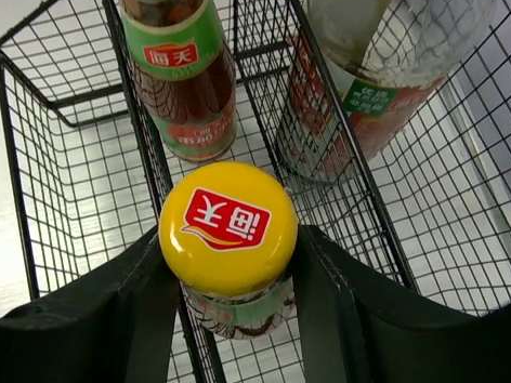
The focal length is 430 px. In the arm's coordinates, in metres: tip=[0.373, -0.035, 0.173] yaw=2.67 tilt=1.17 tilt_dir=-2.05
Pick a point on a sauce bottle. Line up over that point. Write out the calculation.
Sauce bottle: at (226, 224)
Spot straight below the gripper: (235, 233)
Error right in the picture ~ -0.001 m
Error up in the picture ~ -0.006 m (as if seen from straight overhead; perspective puts the point's pixel above the landing spot)
Picture right, in the arm's axes = (cos(yaw), sin(yaw)) = (cos(2.67), sin(2.67)) = (-0.891, 0.454)
Picture up, in the arm's axes = (-sin(yaw), cos(yaw)) = (-0.454, -0.891)
Move = error right * picture right + error up * picture up = -0.001 * (-0.891, 0.454) + (-0.006) * (-0.454, -0.891) = (0.004, 0.005) m
New position = tip + move = (0.373, -0.035) + (0.004, 0.005) = (0.377, -0.030) m
Distance to move = sqrt(0.004**2 + 0.005**2) = 0.006 m
Lined up to begin with (within 0.02 m)? 0.006 < 0.02, so yes
